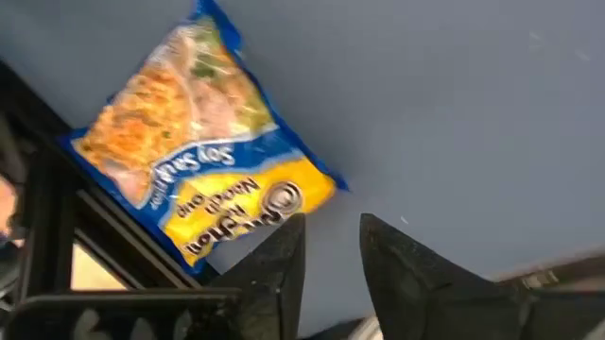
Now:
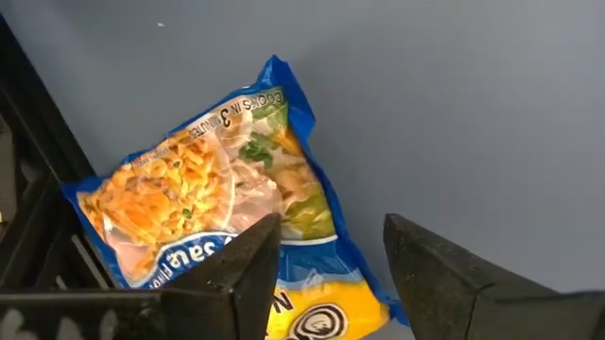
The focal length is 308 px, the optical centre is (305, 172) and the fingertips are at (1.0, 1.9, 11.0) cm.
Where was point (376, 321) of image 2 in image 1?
[324, 190]
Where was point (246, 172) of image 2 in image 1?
[200, 88]
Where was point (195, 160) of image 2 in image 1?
[160, 88]
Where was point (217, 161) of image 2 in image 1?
[178, 85]
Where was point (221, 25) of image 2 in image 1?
out of view
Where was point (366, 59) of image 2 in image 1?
out of view
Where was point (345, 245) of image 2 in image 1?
[285, 132]
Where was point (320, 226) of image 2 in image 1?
[262, 120]
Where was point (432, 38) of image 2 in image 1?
out of view
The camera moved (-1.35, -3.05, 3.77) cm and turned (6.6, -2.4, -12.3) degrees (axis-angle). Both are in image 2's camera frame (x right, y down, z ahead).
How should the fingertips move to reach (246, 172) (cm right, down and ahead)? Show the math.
Match in image 1: (200, 88)
Lens distortion: small
Corrected for the turn = (200, 88) rotated by (-6.6, 2.4, 12.3) degrees = (232, 108)
Shift in y = 108 − 172 = -64 px
Pixels from centre = 108 − 172 = -64 px
Depth = (focal length × move down − pixels from centre × move ahead) ÷ shift = (308 × (-3.05) − (-64) × 3.77) ÷ (-64) = (-939.4 − (-241.28)) ÷ (-64) = -698.12 ÷ (-64) = 10.9 cm
Right of the camera = (x − centre x) × depth ÷ focal length = (246 − 305) × 10.9 ÷ 308 = -2.1 cm
Down from the camera = (y − centre y) × depth ÷ focal length = (172 − 172) × 10.9 ÷ 308 = 0.0 cm
Offset = (right, down, depth) − fingertips = (-2.1, 0.0, 10.9) − (1.0, 1.9, 11.0) = (-3.1, -1.9, -0.1) cm
Between the fingers? no
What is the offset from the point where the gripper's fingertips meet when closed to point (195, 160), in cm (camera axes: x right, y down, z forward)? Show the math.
Match in image 1: (160, 88)
Lens distortion: small
Corrected for the turn = (160, 88) rotated by (-6.6, 2.4, 12.3) degrees = (196, 100)
Shift in y = 100 − 160 = -60 px
Pixels from centre = 100 − 172 = -72 px
Depth = (focal length × move down − pixels from centre × move ahead) ÷ shift = (308 × (-3.05) − (-72) × 3.77) ÷ (-60) = (-939.4 − (-271.44)) ÷ (-60) = -667.96 ÷ (-60) = 11.1 cm
Right of the camera = (x − centre x) × depth ÷ focal length = (195 − 305) × 11.1 ÷ 308 = -4.0 cm
Down from the camera = (y − centre y) × depth ÷ focal length = (160 − 172) × 11.1 ÷ 308 = -0.4 cm
Offset = (right, down, depth) − fingertips = (-4.0, -0.4, 11.1) − (1.0, 1.9, 11.0) = (-5.0, -2.3, 0.1) cm
Between the fingers? no
